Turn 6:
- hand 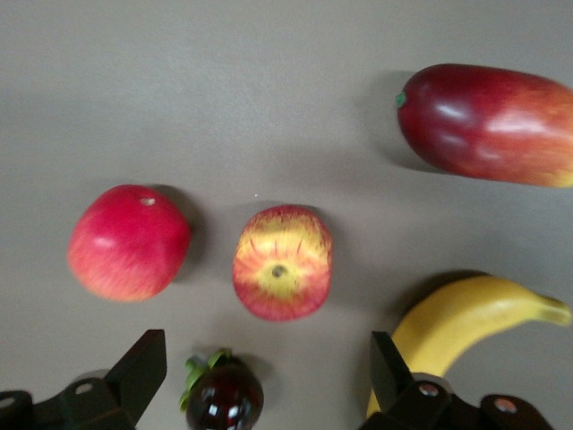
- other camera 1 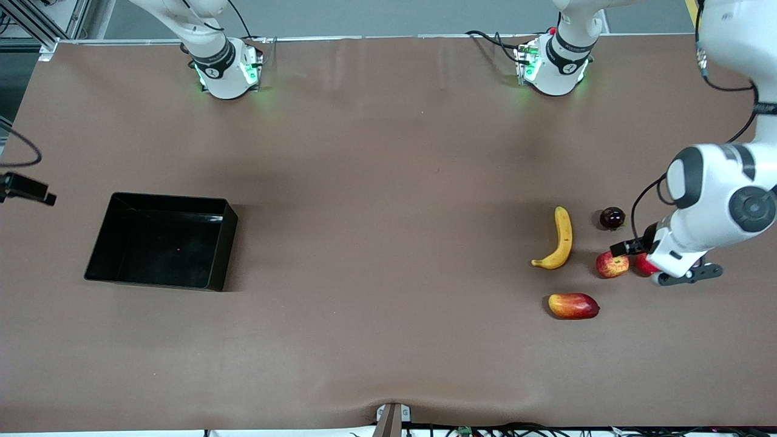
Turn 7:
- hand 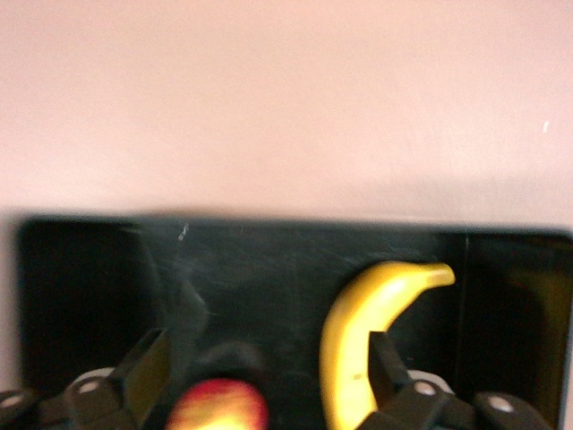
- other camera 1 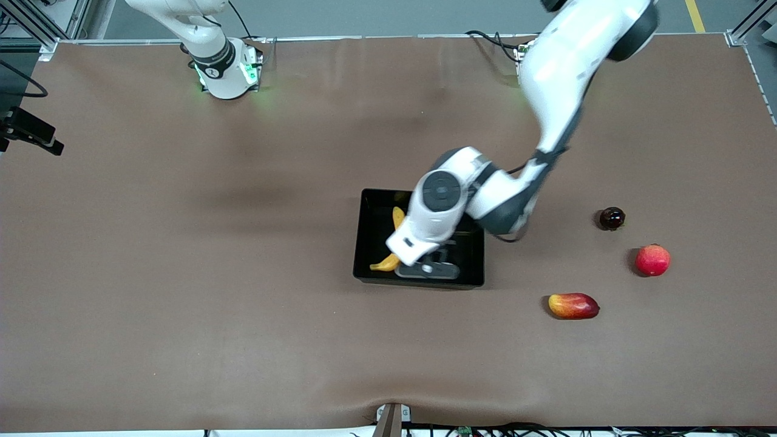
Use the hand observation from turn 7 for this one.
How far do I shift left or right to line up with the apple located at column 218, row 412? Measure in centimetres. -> Left by 3.9 cm
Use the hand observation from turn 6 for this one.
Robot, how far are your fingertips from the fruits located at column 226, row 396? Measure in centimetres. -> 12.3 cm
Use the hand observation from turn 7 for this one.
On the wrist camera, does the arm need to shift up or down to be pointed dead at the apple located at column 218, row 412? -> Down
